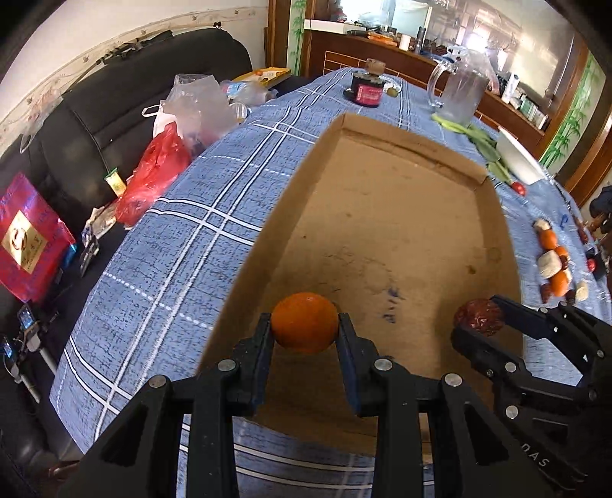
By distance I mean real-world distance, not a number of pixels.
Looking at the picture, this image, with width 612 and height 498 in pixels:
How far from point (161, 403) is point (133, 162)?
0.922m

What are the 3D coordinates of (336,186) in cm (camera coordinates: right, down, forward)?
(3.0, -6.9, 21.8)

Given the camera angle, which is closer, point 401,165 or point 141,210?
point 401,165

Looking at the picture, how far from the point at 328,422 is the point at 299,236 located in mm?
135

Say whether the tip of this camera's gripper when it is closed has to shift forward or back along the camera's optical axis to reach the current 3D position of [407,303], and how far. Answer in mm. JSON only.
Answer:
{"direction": "forward", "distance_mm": 29}

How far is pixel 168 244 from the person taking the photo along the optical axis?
0.527 ft

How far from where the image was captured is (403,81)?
46.2cm

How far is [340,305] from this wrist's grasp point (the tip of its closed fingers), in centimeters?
3.6

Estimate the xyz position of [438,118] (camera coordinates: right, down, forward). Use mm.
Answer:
(264, -276, 352)

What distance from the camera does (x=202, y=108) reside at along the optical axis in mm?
503

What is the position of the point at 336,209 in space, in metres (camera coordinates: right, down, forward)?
(0.027, -0.042, 0.201)

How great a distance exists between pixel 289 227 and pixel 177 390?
13.7 centimetres

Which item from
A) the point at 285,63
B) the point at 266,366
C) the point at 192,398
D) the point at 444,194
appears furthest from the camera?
the point at 285,63

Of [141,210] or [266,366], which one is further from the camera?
[141,210]

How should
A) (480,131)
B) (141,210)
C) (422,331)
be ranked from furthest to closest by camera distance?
(141,210)
(480,131)
(422,331)

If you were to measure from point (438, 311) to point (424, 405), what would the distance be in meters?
0.115

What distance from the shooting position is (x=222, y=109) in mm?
578

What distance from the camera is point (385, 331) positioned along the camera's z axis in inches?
5.83

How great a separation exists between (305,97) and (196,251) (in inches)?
12.06

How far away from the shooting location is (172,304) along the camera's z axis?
0.141 meters

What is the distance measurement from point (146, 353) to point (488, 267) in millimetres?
301

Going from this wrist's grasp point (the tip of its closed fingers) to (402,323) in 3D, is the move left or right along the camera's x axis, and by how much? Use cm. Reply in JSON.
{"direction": "right", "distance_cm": 6.9}

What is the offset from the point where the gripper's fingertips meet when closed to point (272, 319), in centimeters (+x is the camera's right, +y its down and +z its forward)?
(-1.5, -0.6, -2.3)

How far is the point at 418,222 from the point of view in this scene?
20.3 cm

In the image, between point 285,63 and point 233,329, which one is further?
point 285,63

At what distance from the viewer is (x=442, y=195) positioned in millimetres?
231

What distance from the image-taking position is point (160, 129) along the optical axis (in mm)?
591
